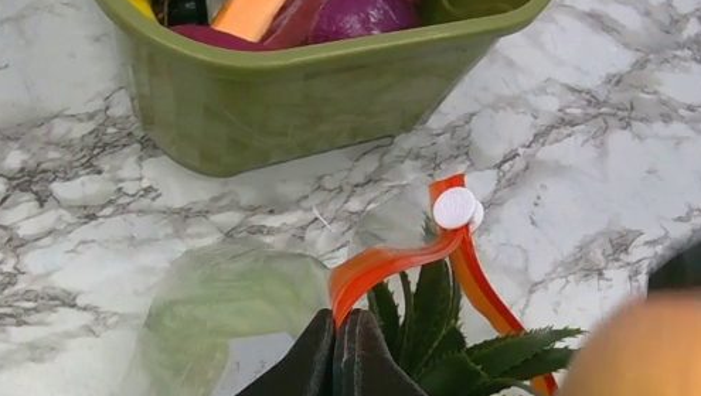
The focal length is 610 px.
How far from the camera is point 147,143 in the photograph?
0.445 meters

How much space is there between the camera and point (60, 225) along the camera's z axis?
40.6 centimetres

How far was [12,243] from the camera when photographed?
393 mm

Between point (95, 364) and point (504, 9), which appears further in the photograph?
point (504, 9)

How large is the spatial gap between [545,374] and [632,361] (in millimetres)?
115

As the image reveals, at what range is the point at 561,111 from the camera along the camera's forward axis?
0.564 meters

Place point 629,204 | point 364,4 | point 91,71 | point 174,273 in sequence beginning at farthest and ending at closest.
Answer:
point 629,204 > point 91,71 > point 174,273 > point 364,4

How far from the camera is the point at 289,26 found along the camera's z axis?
40.3cm

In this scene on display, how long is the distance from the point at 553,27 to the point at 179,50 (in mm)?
435

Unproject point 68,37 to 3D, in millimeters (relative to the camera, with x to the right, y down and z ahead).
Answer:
(-206, -117, 463)

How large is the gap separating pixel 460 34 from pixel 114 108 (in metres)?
0.257

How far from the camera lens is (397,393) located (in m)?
0.089

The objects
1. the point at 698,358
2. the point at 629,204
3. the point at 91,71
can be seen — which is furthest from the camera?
the point at 629,204

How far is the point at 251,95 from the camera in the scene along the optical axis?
1.072 feet

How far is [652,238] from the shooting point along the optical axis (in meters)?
0.532

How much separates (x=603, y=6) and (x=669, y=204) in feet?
0.735

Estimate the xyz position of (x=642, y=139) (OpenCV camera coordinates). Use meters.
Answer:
(0.277, -0.055, 0.577)

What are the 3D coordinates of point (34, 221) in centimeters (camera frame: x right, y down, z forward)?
(-20.4, 1.6, 40.2)

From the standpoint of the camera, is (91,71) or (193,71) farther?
(91,71)

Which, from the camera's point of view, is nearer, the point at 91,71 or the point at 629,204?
the point at 91,71

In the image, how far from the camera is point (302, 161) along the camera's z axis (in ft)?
1.549

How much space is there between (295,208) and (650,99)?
15.09 inches

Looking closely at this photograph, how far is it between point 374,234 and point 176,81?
200 millimetres
